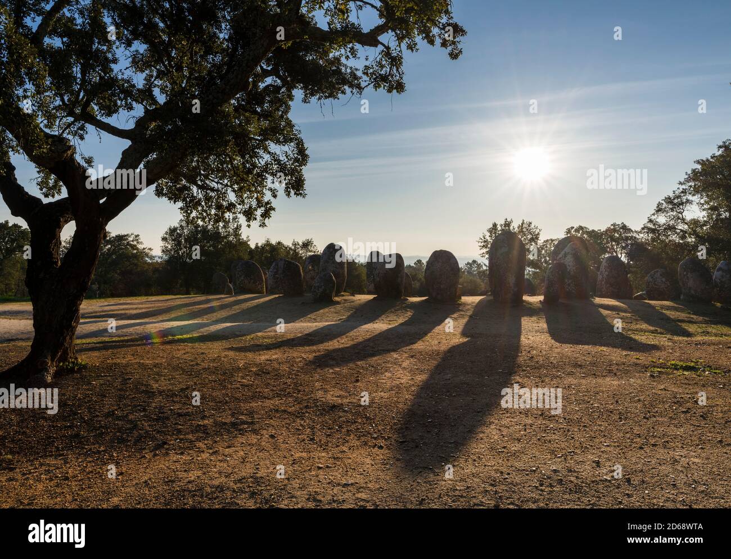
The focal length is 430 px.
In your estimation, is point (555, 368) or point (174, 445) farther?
point (555, 368)

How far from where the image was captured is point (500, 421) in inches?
282

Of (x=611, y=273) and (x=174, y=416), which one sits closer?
(x=174, y=416)

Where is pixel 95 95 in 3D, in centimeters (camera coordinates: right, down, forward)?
(-647, -443, 1034)

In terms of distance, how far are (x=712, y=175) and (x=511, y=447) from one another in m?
36.5

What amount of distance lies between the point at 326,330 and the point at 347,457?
1095 cm

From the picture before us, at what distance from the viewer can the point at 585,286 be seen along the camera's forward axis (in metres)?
25.7

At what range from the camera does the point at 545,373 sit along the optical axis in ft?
33.1

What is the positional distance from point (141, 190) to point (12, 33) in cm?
377

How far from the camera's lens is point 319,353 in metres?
12.4

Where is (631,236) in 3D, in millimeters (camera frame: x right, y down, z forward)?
(29657, -4823, 47969)

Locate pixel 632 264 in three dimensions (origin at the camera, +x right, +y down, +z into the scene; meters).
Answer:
(28.00, -1.53, 45.09)

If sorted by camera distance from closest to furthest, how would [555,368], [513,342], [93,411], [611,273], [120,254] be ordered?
[93,411] < [555,368] < [513,342] < [611,273] < [120,254]

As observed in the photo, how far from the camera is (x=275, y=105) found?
43.7ft

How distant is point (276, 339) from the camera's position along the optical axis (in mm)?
14578

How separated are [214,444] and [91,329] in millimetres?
13548

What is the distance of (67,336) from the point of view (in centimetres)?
957

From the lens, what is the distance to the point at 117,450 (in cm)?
623

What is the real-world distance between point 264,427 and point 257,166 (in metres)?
7.95

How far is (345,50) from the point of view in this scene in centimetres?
1200

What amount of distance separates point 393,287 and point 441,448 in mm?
18809
